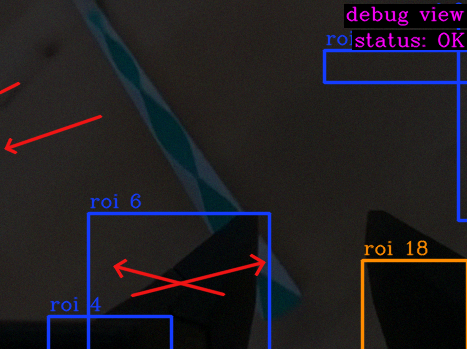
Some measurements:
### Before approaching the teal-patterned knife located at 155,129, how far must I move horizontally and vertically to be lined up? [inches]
Left by 2.0 in, then up by 0.4 in.

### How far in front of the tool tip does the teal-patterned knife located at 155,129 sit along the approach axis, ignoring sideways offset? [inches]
2.1 in.

